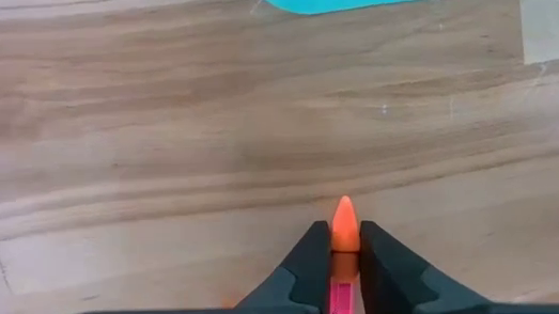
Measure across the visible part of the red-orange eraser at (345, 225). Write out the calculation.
Actual span ≈ 1.6 cm
Endpoints: (345, 195), (345, 251)
Span in pixels = 251 - 195 = 56 px
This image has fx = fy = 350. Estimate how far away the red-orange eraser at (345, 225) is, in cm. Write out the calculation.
Distance = focal length · actual span / span in pixels = 350 · 1.6 / 56 = 10.0 cm
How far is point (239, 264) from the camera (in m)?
0.105
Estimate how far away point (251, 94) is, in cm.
9.9
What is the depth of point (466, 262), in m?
0.113
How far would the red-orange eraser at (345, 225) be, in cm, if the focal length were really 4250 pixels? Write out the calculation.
Distance = focal length · actual span / span in pixels = 4250 · 1.6 / 56 = 121.4 cm
